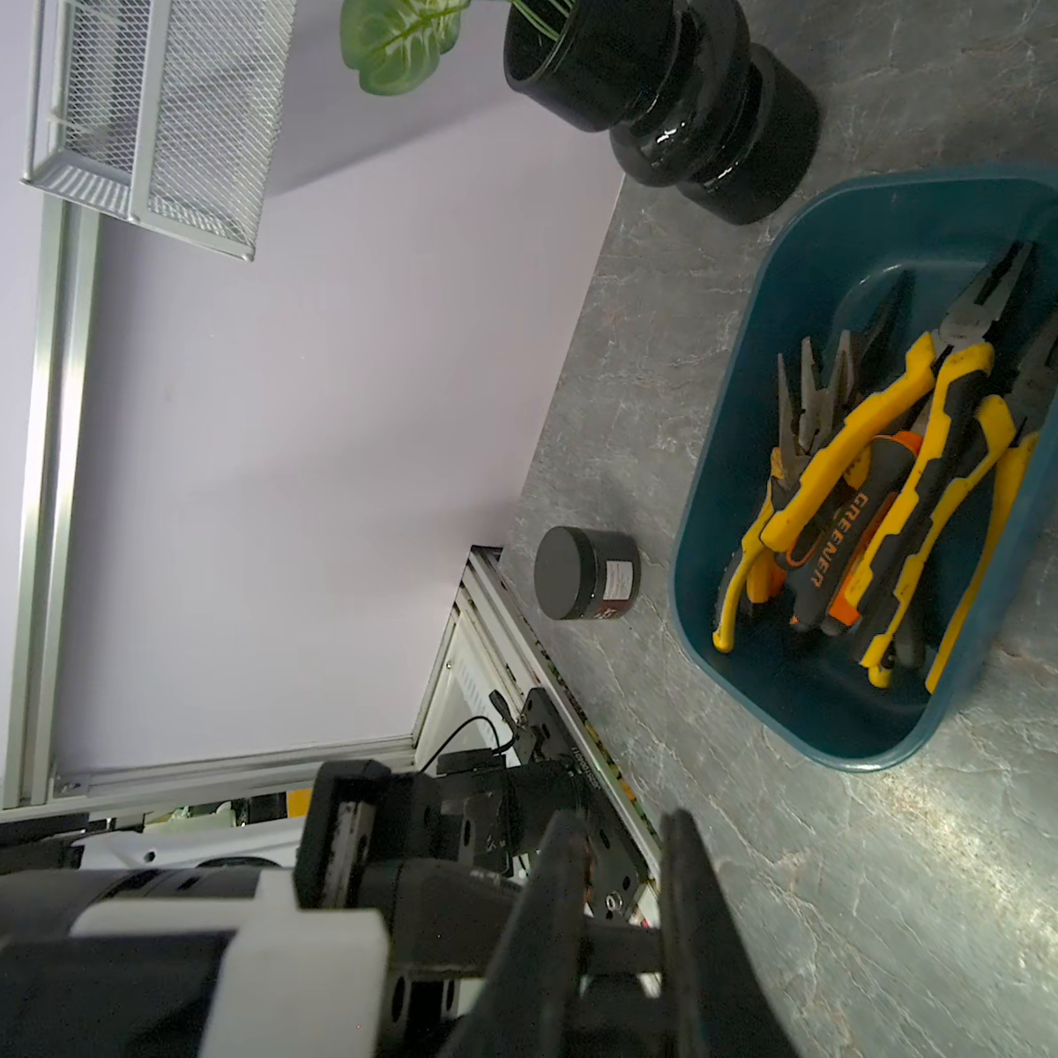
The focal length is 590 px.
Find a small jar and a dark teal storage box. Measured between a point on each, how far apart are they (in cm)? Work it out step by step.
Small jar: pixel (587, 570), depth ≈ 44.6 cm
Dark teal storage box: pixel (928, 226), depth ≈ 28.4 cm
Offset in the image plane ≈ 23.9 cm
Depth offset = 44.6 − 28.4 = 16.2 cm
Total distance = √(offset in the image plane² + depth offset²) = √(23.9² + 16.2²) = 28.9 cm
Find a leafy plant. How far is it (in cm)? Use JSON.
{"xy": [388, 49], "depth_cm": 31.5}
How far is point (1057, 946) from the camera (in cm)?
24.6
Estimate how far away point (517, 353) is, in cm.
64.6
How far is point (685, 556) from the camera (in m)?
0.350
